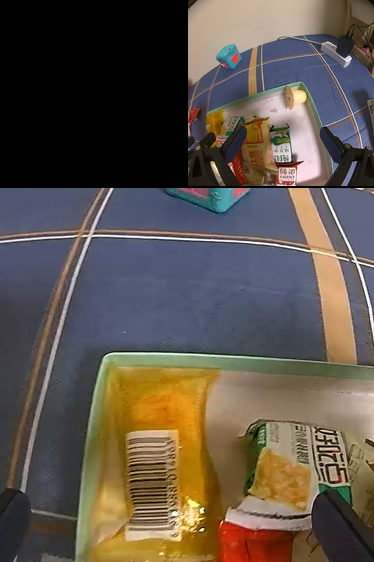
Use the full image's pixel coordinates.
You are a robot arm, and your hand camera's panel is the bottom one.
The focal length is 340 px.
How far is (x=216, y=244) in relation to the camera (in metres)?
0.269

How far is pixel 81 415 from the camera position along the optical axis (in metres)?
0.199

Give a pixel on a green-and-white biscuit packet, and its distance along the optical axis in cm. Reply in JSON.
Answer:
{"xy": [296, 464], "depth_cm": 15.2}

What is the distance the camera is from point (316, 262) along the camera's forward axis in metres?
0.265

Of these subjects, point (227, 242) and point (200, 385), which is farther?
point (227, 242)

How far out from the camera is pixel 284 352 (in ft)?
0.732

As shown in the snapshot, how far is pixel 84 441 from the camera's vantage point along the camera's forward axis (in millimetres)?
192

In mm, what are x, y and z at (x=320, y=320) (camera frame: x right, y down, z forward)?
(100, -42, 237)

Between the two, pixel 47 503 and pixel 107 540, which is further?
pixel 47 503

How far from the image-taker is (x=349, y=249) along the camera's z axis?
0.279 meters

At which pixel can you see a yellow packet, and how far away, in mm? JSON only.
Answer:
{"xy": [160, 448], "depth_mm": 145}

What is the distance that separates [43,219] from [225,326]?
20.9 centimetres

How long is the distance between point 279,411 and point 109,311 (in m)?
0.134

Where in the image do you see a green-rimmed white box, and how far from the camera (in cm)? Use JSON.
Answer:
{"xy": [280, 363], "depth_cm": 19.2}

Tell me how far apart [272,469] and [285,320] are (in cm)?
12.3

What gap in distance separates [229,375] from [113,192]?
23.9cm

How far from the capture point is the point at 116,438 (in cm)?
15.8

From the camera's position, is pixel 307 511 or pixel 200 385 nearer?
pixel 307 511

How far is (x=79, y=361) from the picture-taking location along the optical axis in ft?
0.703

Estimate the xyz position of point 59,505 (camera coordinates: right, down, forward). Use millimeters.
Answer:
(-74, 75, 174)
